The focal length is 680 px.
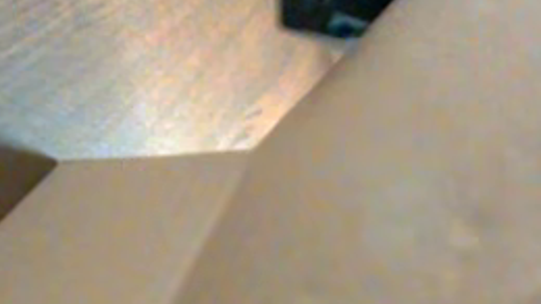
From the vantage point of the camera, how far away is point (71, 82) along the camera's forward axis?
326 mm

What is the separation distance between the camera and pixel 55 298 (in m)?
0.204

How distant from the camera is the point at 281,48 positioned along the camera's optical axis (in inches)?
28.26

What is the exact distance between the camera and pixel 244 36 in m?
0.601

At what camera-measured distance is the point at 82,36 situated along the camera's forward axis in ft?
1.106

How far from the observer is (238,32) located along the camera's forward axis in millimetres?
582

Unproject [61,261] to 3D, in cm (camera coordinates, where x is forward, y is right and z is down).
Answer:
(22.5, -7.2, 3.8)

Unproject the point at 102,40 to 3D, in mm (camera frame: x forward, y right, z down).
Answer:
(358, -92, -61)

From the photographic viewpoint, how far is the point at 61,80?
31.8 cm

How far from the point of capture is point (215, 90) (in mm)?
520

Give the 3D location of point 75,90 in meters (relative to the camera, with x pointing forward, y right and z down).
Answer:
(0.330, -0.098, -0.031)

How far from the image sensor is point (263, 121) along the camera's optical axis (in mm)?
641
